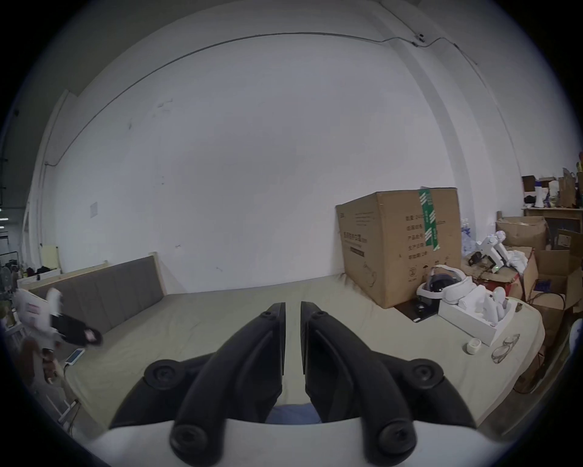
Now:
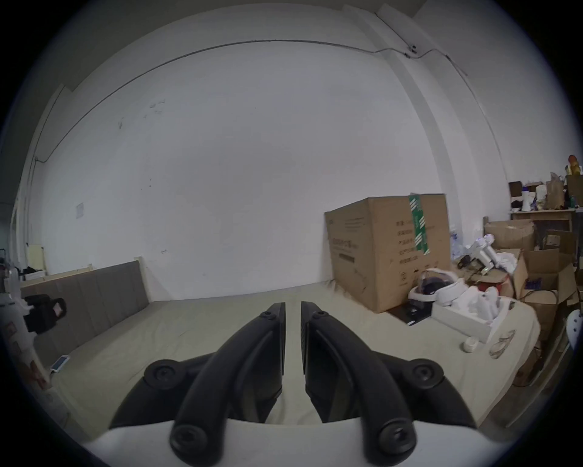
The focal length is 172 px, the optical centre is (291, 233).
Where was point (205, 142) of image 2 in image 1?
[215, 139]
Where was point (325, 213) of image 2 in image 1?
[336, 207]
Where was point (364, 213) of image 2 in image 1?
[373, 208]
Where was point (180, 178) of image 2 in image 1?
[192, 174]
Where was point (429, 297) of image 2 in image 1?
[437, 294]
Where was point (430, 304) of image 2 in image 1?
[437, 301]
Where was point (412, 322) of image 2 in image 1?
[418, 319]
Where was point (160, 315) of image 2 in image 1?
[174, 307]
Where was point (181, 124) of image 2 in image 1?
[190, 122]
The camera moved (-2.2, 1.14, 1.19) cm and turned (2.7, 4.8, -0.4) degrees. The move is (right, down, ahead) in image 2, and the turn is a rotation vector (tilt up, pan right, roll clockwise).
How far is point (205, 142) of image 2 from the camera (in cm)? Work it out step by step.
Match in image 1: (215, 139)
Lens distortion: too large to triangulate
Estimated depth ≈ 113.2 cm
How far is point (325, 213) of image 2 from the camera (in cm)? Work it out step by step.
Match in image 1: (336, 207)
Lens distortion: small
With the camera's turn undone = (336, 207) rotated by (-2.7, -4.8, 0.4) degrees = (321, 216)
Shift in x = 321 − 325 = -4 px, too small to triangulate
Estimated depth ≈ 123.3 cm
